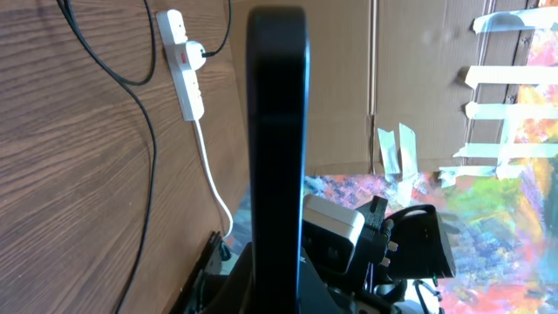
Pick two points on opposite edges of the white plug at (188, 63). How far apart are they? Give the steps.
Real size ≈ 7.1 cm
Edges: (169, 68), (205, 59)
Size in pixels = √((205 - 169)² + (68 - 59)²) = 37 px
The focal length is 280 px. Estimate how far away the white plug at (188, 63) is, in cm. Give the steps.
Depth = focal length × real size / size in pixels = 280 × 7.1 / 37 = 53.7 cm
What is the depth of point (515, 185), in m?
0.971
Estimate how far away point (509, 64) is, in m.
0.817
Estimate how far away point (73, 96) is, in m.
0.329
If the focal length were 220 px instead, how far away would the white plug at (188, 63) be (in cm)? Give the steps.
Depth = focal length × real size / size in pixels = 220 × 7.1 / 37 = 42.2 cm
